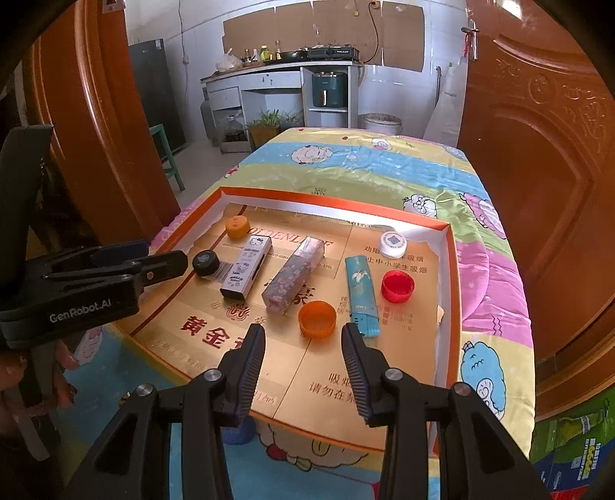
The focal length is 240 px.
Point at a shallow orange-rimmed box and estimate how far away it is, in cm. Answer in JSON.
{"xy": [304, 393], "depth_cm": 14.6}
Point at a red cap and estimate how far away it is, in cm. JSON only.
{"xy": [398, 284], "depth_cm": 20.6}
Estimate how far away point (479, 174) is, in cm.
62.7
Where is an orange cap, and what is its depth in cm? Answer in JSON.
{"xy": [317, 316], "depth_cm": 18.9}
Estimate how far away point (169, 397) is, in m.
0.07
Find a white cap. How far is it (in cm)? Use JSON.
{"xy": [394, 244], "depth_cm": 23.1}
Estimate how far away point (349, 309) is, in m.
0.20
